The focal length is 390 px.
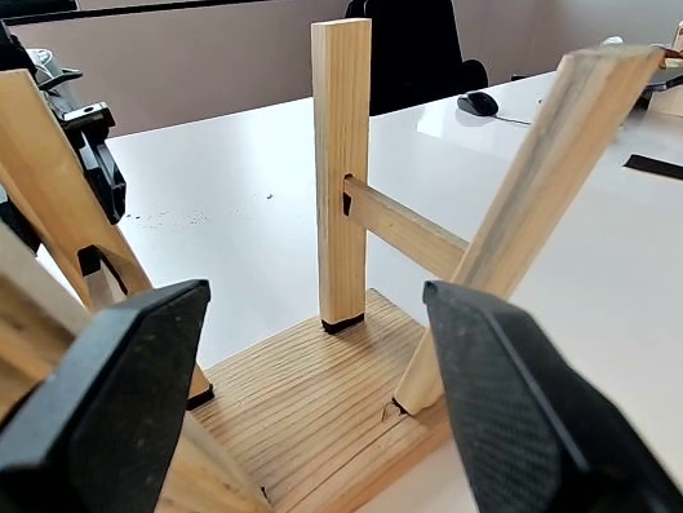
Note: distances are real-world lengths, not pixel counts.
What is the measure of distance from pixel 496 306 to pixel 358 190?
0.523 ft

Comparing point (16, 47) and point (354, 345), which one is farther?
point (354, 345)

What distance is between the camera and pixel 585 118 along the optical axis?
11.3 centimetres

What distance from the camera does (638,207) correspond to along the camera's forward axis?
0.48 metres

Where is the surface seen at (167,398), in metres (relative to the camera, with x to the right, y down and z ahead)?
(-0.035, 0.029, 0.078)

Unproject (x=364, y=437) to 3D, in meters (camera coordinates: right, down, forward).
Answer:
(0.014, 0.109, 0.232)

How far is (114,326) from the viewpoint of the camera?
0.07 meters

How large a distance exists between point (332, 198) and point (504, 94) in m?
0.83

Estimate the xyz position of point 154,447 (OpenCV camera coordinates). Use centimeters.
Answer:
(-3.5, 3.6, 7.2)

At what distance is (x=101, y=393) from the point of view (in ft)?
0.19

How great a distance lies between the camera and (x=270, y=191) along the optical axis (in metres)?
0.57

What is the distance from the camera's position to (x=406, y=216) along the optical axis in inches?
7.85

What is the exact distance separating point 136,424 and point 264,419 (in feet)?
0.64

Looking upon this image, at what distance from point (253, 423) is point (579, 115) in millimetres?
230

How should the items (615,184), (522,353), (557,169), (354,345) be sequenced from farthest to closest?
(615,184) → (354,345) → (557,169) → (522,353)

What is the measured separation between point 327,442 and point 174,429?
0.17 m

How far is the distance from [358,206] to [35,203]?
0.17m

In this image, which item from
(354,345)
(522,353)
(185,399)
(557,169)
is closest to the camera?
(522,353)

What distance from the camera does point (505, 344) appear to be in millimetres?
67

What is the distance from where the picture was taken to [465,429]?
80 mm

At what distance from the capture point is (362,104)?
0.708 feet

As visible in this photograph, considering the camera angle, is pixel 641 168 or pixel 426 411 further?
pixel 641 168

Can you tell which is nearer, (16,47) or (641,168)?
(16,47)
